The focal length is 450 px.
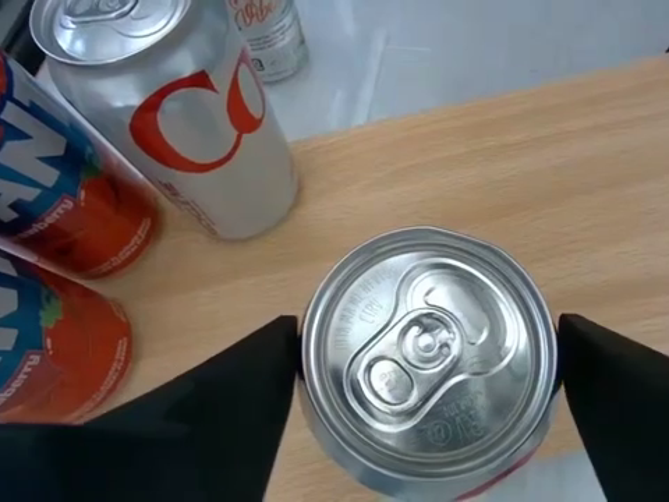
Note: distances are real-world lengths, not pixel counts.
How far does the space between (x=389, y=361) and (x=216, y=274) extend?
16.0 centimetres

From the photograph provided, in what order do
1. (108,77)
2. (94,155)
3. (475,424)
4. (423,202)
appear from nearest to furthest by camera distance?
(475,424) < (108,77) < (94,155) < (423,202)

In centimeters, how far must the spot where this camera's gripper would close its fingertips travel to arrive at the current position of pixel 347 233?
13.4

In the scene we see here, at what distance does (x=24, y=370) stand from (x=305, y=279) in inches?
4.63

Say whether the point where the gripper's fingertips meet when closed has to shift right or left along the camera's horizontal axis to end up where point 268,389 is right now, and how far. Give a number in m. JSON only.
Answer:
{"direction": "left", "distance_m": 0.033}

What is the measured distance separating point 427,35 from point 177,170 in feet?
0.82

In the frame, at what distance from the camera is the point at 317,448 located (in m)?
0.20

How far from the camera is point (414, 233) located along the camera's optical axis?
108 mm

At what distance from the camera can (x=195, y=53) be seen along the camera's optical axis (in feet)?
0.49

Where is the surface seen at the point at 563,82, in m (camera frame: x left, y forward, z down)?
(-0.134, 0.252, -0.099)

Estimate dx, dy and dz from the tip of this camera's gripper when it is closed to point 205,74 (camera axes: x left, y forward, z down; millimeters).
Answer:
(63, 47, -79)

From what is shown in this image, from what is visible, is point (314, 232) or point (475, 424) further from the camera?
point (314, 232)

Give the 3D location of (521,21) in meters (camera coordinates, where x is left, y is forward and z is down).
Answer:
(-0.145, 0.336, -0.178)

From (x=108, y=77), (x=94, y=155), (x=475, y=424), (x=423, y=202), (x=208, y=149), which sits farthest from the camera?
(x=423, y=202)

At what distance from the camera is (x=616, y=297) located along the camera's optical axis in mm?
202

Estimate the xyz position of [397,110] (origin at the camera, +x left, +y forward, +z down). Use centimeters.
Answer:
(-4.6, 32.1, -10.0)

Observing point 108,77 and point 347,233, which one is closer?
point 108,77

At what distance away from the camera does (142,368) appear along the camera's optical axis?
22.9 cm

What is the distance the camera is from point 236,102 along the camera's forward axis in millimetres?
172

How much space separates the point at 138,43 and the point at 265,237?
0.12 m

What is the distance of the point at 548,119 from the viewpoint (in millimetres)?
244

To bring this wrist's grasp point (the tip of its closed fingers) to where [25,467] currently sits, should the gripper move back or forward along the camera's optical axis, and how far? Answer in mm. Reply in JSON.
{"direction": "back", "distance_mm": 69}

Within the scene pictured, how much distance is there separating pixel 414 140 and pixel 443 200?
0.04m

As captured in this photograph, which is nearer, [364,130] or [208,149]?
[208,149]

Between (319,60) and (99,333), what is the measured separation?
0.819 feet

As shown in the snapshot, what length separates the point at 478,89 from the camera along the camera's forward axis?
31.8cm

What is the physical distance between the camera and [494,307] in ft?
0.33
